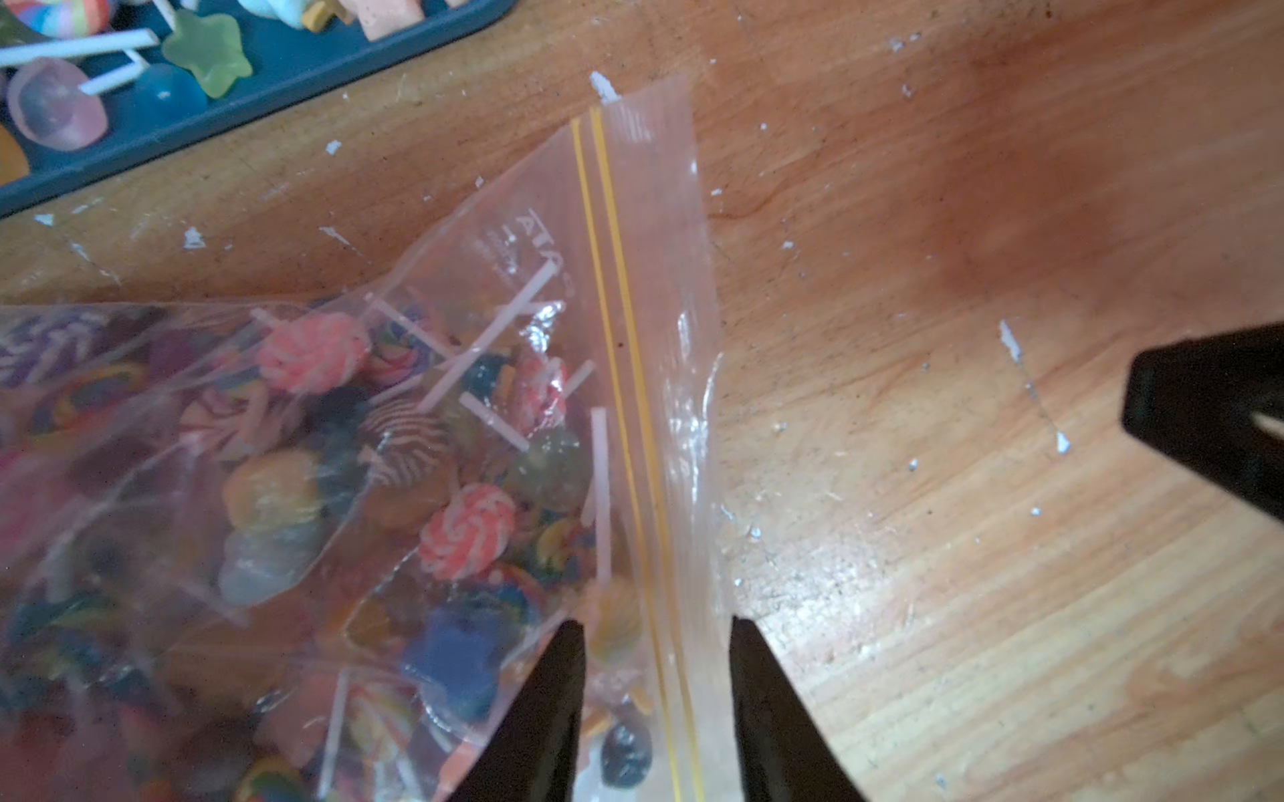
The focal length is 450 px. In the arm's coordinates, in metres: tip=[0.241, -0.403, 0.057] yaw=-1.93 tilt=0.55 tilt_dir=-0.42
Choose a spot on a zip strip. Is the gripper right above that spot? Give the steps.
Zip strip: pixel (657, 655)
Where the gripper would land: (645, 579)
Error right in the image ~ 0.004 m
Error up in the image ~ -0.021 m
Image right, in the arm's axes = (cos(yaw), sin(yaw)) = (cos(-1.93), sin(-1.93)) = (-0.352, -0.936)
Image up, in the arm's axes = (-sin(yaw), cos(yaw)) = (0.936, -0.352)
Move = error right * image right + error up * image up = 0.004 * (-0.352, -0.936) + (-0.021) * (0.936, -0.352) = (-0.021, 0.004) m
Goal = tip + move = (0.241, -0.403) + (-0.021, 0.004) = (0.220, -0.399) m
Length of the move = sqrt((-0.021)**2 + 0.004**2) = 0.021 m
Lined up (within 0.02 m)? 0.021 >= 0.02, so no
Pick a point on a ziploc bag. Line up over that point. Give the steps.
Ziploc bag: pixel (287, 608)
Where the gripper would land: (645, 579)
Error right in the image ~ -0.091 m
Error up in the image ~ 0.000 m
Image right, in the arm's axes = (cos(yaw), sin(yaw)) = (cos(-1.93), sin(-1.93)) = (-0.352, -0.936)
Image up, in the arm's axes = (-sin(yaw), cos(yaw)) = (0.936, -0.352)
Move = error right * image right + error up * image up = -0.091 * (-0.352, -0.936) + 0.000 * (0.936, -0.352) = (0.032, 0.085) m
Goal = tip + move = (0.241, -0.403) + (0.032, 0.085) = (0.273, -0.318) m
Length of the move = sqrt(0.032**2 + 0.085**2) = 0.091 m
Lined up before the move (within 0.02 m)? 0.091 >= 0.02, so no
